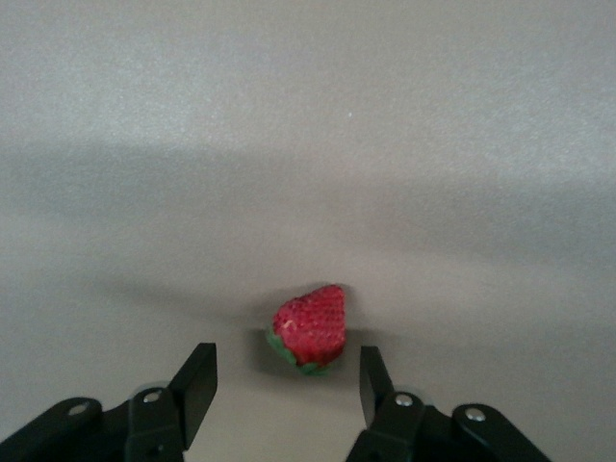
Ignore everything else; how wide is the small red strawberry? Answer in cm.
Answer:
About 3.0 cm.
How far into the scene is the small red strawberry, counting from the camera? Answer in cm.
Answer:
About 14.0 cm.
